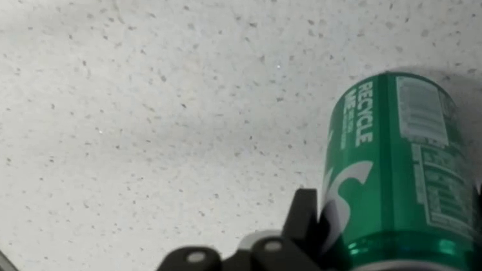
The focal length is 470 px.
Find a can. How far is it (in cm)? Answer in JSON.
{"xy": [405, 243], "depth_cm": 13.0}
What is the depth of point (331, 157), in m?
0.180
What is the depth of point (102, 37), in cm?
22.3
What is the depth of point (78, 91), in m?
0.246
